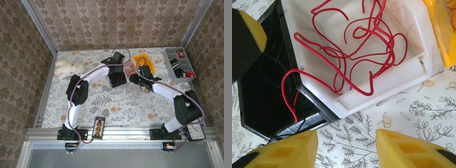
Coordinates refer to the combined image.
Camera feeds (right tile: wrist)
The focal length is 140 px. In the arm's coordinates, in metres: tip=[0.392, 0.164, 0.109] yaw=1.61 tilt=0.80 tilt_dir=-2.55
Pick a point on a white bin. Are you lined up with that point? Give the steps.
White bin: pixel (389, 84)
Where the gripper would land if lowered straight down: (381, 125)
Offset right in the image ≈ 0.023 m
Offset up in the image ≈ 0.043 m
Image right, in the arm's axes = (cos(yaw), sin(yaw)) = (cos(1.61), sin(1.61)) = (-0.039, 0.999)
Image up, in the arm's axes = (-sin(yaw), cos(yaw)) = (-0.999, -0.039)
Move = offset right × image right + offset up × image up = 0.023 × (-0.039, 0.999) + 0.043 × (-0.999, -0.039) = (-0.044, 0.021) m
Goal = tip + move = (0.392, 0.164) + (-0.044, 0.021) = (0.348, 0.185) m
Length of the move = √((-0.044)² + 0.021²) = 0.049 m
Lined up (within 0.02 m)? 0.049 ≥ 0.02, so no
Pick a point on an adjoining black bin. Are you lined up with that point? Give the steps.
Adjoining black bin: pixel (263, 90)
Where the gripper would land if lowered straight down: (381, 125)
Offset right in the image ≈ -0.177 m
Offset up in the image ≈ 0.056 m
Image right, in the arm's axes = (cos(yaw), sin(yaw)) = (cos(1.61), sin(1.61)) = (-0.039, 0.999)
Image up, in the arm's axes = (-sin(yaw), cos(yaw)) = (-0.999, -0.039)
Move = offset right × image right + offset up × image up = -0.177 × (-0.039, 0.999) + 0.056 × (-0.999, -0.039) = (-0.049, -0.179) m
Goal = tip + move = (0.392, 0.164) + (-0.049, -0.179) = (0.343, -0.015) m
Length of the move = √((-0.049)² + (-0.179)²) = 0.186 m
Lined up (within 0.02 m)? 0.186 ≥ 0.02, so no
